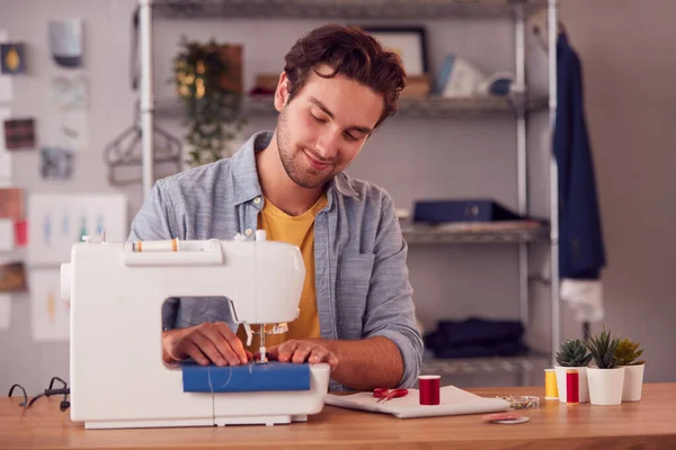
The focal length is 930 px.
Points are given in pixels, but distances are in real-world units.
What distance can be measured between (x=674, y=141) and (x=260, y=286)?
3012 millimetres

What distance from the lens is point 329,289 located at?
7.28 feet

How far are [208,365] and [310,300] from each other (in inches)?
22.6

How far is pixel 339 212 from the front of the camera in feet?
7.48

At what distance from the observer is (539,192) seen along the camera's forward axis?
3.93 meters

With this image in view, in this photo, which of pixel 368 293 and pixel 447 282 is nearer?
pixel 368 293

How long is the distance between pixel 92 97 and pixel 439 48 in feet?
4.93

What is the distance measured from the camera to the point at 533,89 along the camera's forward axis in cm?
404

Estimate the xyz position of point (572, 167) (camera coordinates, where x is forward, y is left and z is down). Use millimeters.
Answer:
(3635, -915, -226)

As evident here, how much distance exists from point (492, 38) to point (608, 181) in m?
0.81

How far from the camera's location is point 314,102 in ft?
6.81

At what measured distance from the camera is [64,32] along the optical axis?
3.94 m

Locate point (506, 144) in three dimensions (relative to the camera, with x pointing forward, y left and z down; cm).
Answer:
(409, -74, -35)

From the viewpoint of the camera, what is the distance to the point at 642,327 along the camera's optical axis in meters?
4.15

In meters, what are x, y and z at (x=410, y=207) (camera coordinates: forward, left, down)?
(4.03, -0.31, -0.08)

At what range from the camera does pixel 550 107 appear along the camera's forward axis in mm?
3674

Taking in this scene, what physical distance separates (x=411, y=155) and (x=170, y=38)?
1.15 meters

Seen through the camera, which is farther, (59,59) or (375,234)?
(59,59)

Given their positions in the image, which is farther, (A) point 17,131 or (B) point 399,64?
(A) point 17,131

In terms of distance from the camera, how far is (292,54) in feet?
7.01

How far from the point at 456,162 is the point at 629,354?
7.37 feet
